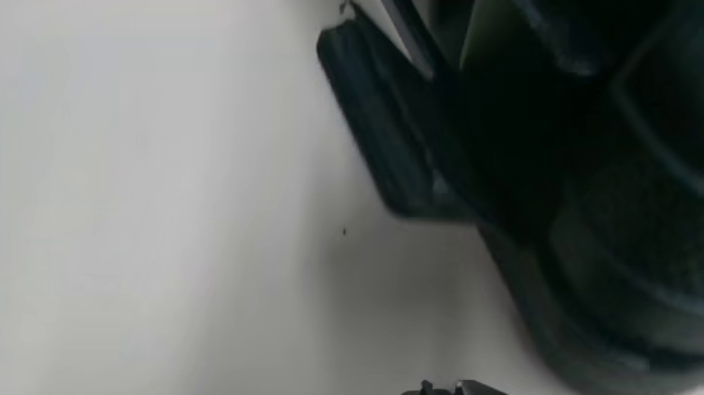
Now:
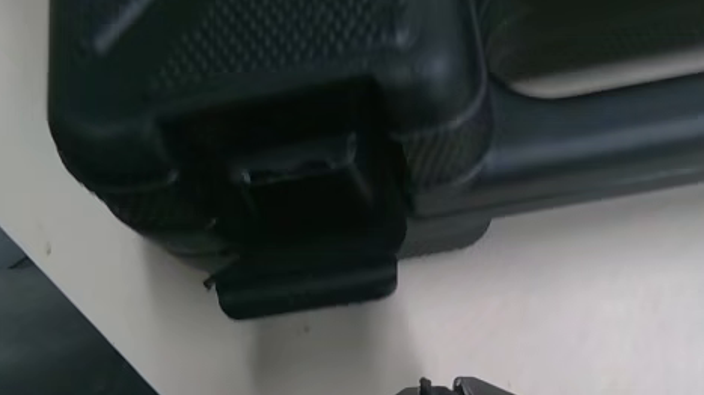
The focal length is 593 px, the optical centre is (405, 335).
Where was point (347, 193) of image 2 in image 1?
moved
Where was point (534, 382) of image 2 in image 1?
out of view
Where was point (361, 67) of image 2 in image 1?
moved
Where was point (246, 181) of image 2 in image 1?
moved
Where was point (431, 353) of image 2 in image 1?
out of view
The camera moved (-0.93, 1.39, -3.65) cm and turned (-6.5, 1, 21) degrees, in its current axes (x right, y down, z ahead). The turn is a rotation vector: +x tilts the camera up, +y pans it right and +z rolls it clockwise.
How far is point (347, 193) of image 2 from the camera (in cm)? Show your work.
In image 1: it moved, so can't triangulate
Depth ≈ 8.1 cm
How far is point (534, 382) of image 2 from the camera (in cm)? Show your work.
In image 1: out of view, so can't triangulate
Depth ≈ 11.8 cm
